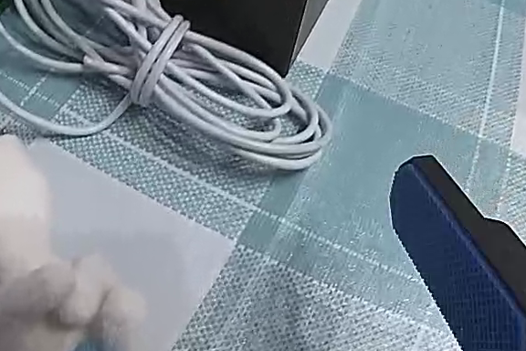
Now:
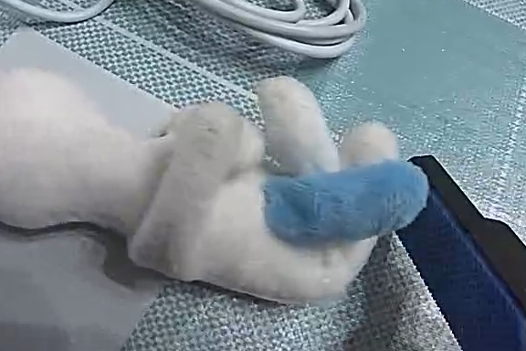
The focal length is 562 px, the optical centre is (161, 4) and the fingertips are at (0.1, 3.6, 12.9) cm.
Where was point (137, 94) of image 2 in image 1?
[140, 198]
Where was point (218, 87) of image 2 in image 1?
[208, 192]
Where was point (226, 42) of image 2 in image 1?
[214, 154]
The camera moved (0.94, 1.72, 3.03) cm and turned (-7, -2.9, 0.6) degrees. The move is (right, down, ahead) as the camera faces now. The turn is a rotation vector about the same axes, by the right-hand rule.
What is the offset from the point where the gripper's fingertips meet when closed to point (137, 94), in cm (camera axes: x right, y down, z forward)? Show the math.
In image 1: (140, 198)
Lens distortion: small
Without the rotation = (140, 198) rotated by (7, 2.9, -0.6) degrees = (170, 124)
Shift in x = 170 - 137 = 33 px
Pixels from centre = 170 - 161 = 9 px
Depth = (focal length · move right - pixels from centre · move ahead) / shift = (562 · 0.94 - 9 · 3.03) / 33 = (528.28 - 27.27) / 33 = 501.01 / 33 = 15.2 cm
Right of the camera = (x - centre x) · depth / focal length = (137 - 161) · 15.2 / 562 = -0.6 cm
Down from the camera = (y - centre y) · depth / focal length = (94 - 4) · 15.2 / 562 = 2.4 cm
Offset = (right, down, depth) - fingertips = (-0.6, 2.4, 15.2) - (0.1, 3.6, 12.9) = (-0.7, -1.2, 2.3) cm
If I closed now, would that point be between the fingertips? no
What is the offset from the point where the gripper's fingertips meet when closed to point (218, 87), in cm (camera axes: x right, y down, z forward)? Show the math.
In image 1: (208, 192)
Lens distortion: too large to triangulate
Estimated depth ≈ 15.3 cm
Right of the camera = (x - centre x) · depth / focal length = (218 - 161) · 15.3 / 562 = 1.6 cm
Down from the camera = (y - centre y) · depth / focal length = (87 - 4) · 15.3 / 562 = 2.3 cm
Offset = (right, down, depth) - fingertips = (1.6, 2.3, 15.3) - (0.1, 3.6, 12.9) = (1.5, -1.3, 2.4) cm
If I closed now, would that point be between the fingertips? no
